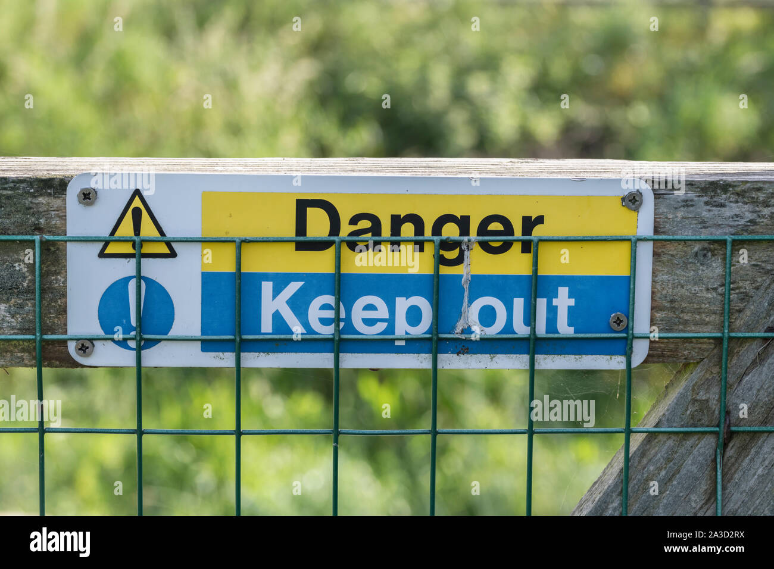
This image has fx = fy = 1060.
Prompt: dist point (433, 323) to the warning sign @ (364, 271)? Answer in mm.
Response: About 44 mm, straight-line.

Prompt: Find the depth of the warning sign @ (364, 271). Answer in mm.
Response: The warning sign @ (364, 271) sits about 549 mm away.

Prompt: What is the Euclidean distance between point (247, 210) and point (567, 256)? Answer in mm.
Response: Close to 166 mm.

